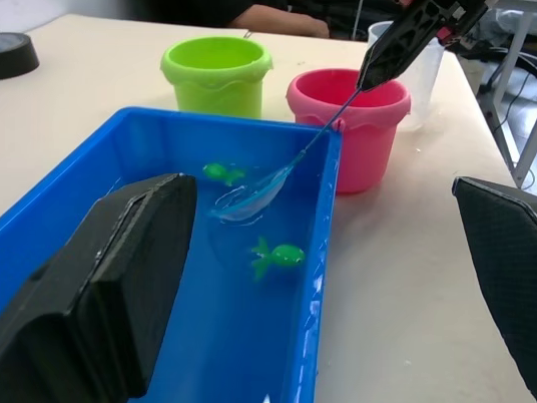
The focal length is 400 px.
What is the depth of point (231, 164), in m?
0.346
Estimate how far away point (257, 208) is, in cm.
32.5
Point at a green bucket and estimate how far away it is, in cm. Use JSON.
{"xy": [216, 74], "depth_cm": 35.8}
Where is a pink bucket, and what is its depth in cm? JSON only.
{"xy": [368, 152], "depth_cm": 33.9}
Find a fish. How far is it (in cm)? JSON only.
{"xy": [288, 256], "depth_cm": 28.0}
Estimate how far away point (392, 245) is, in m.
0.317
